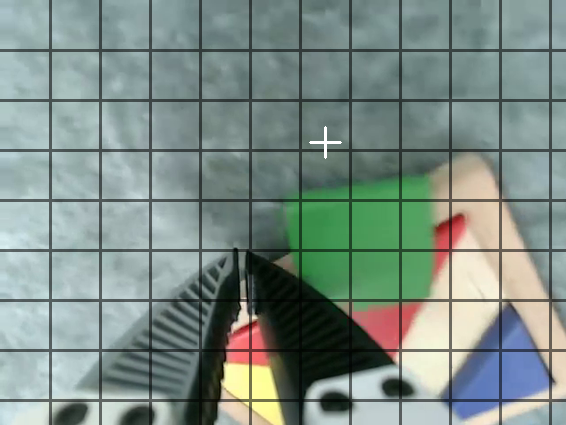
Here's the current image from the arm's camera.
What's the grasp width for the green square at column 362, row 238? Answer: 39 millimeters
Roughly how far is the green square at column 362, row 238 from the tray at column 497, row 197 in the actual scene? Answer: 39 millimeters
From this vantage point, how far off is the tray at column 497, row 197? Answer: 111 millimeters
